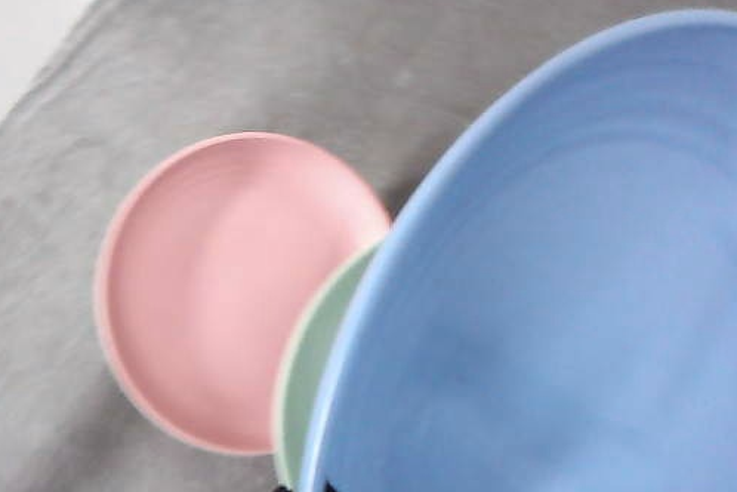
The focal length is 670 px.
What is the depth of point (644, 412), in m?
0.169
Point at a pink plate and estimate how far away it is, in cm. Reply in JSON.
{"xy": [225, 239], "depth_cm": 43.2}
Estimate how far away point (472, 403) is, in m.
0.154
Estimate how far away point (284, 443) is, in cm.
31.4
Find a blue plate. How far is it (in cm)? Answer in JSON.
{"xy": [537, 417], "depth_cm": 16.1}
